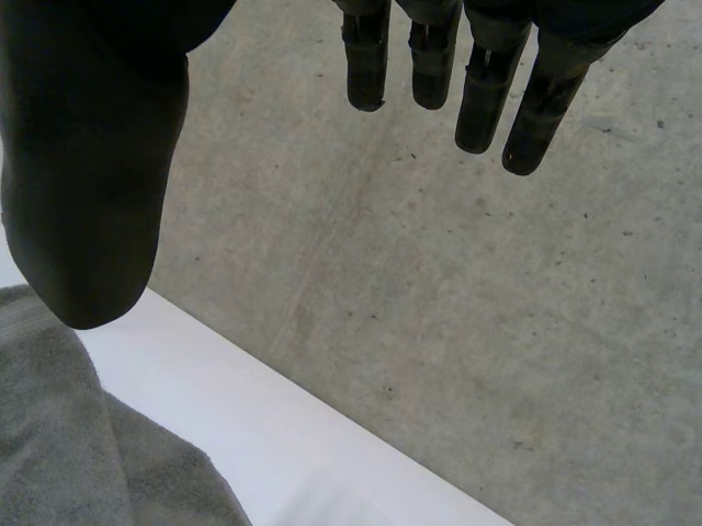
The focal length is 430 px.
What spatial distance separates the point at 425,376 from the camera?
67.4cm

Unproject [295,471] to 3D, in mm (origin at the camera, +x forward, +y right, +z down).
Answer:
(517, -62, 256)

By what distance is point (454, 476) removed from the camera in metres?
0.657

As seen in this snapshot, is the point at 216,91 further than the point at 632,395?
Yes

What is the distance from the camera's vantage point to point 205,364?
2.163 feet

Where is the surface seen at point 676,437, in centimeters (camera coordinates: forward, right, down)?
(56.9, 43.7, 23.8)

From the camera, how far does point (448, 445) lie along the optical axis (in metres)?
0.661

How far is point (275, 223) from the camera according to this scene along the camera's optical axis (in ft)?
2.484

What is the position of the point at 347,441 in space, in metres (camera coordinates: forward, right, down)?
(0.641, 0.000, 0.270)

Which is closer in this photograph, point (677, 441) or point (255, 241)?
point (677, 441)

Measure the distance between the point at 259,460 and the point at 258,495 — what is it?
0.057 m

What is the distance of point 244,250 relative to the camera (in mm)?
776

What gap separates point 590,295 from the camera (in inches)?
23.76

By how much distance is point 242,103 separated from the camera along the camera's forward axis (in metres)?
0.781

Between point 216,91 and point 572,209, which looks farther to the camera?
point 216,91

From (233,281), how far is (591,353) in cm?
58.6

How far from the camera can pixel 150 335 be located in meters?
0.662

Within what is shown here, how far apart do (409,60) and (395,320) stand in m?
0.416

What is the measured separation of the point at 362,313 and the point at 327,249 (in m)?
0.123

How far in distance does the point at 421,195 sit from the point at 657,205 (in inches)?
12.61

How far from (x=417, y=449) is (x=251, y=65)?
71.6 centimetres
